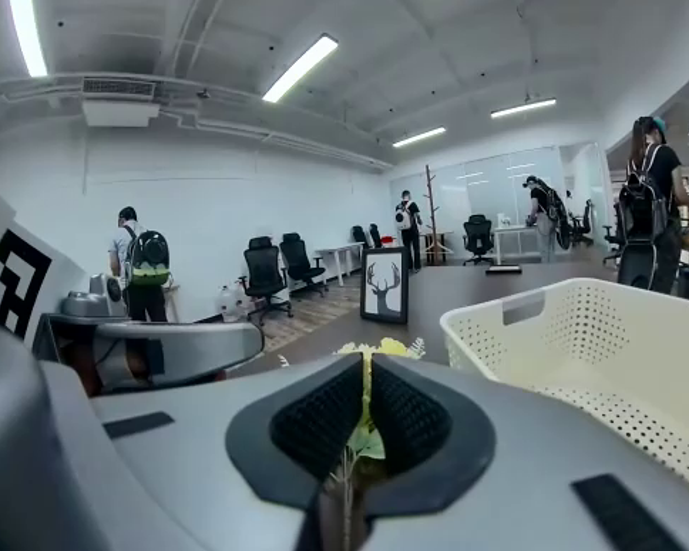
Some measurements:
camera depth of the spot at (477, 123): 3.59m
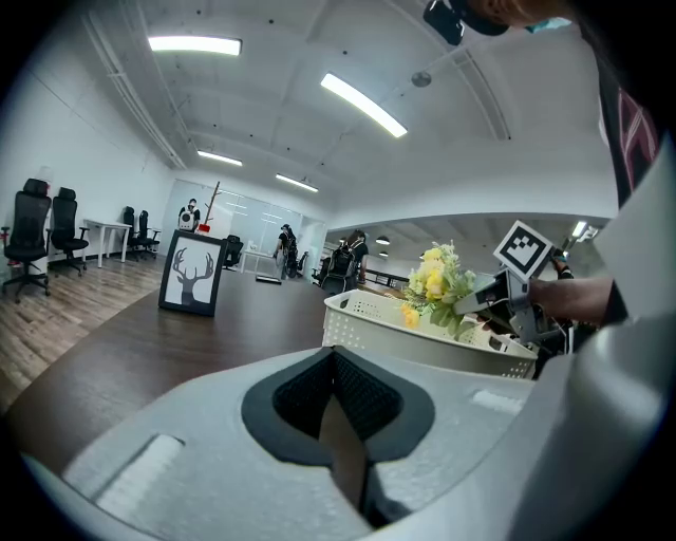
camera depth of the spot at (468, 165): 1.88m
